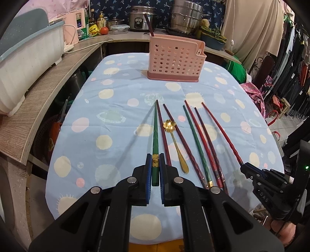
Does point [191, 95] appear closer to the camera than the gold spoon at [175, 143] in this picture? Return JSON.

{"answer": false}

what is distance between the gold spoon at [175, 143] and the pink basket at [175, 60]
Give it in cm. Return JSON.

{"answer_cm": 25.2}

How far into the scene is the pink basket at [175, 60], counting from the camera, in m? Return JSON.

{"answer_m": 0.324}

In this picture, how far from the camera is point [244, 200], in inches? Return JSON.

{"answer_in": 6.5}

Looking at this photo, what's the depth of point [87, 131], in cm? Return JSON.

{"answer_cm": 23.6}

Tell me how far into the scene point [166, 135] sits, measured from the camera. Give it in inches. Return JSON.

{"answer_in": 10.0}

